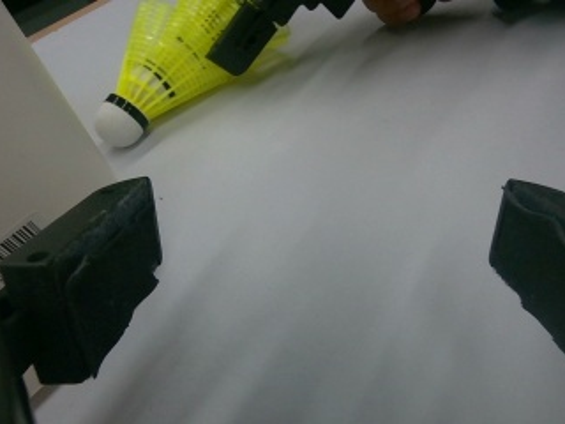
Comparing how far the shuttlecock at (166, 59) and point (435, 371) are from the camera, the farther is the shuttlecock at (166, 59).
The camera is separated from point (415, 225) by 15.2 centimeters.
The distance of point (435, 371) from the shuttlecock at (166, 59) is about 21.5 centimeters.
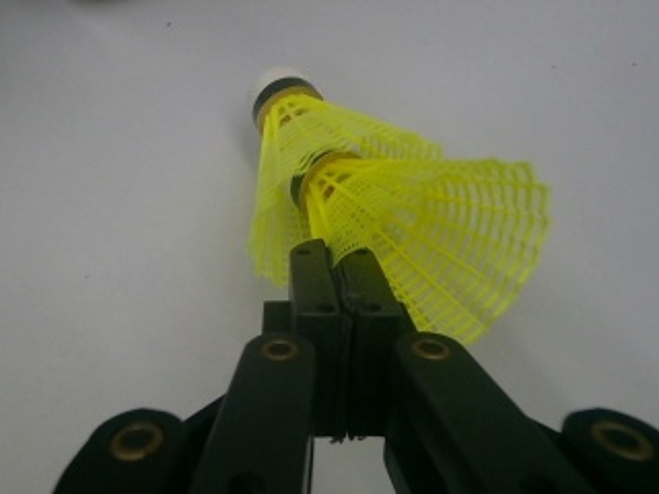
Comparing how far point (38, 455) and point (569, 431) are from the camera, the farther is point (38, 455).
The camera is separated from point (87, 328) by 14.8 centimeters.
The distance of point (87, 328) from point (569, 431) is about 14.4 centimeters.
